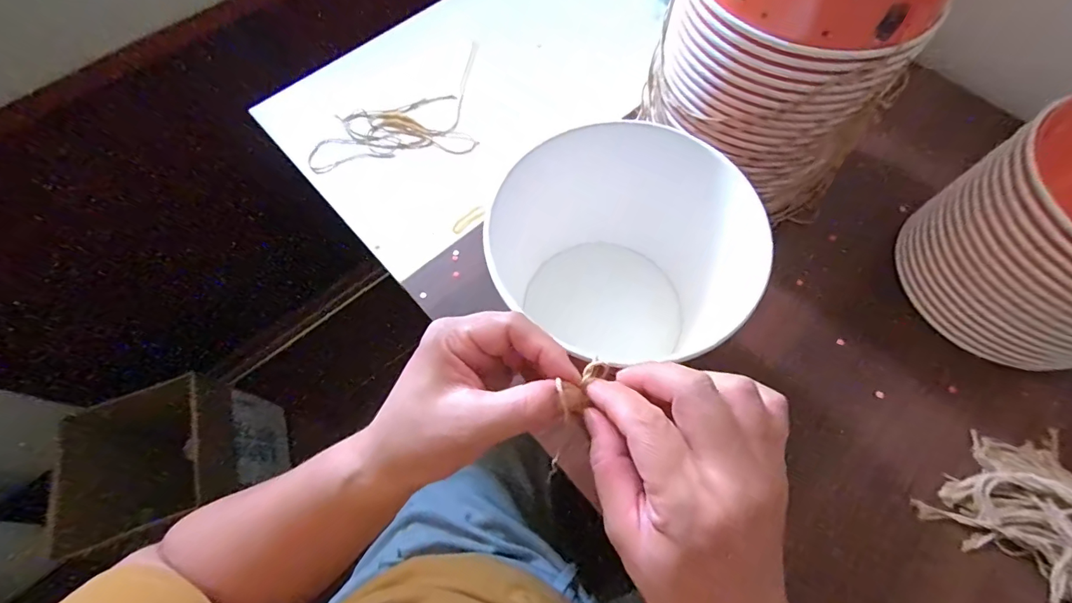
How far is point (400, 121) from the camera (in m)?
0.492
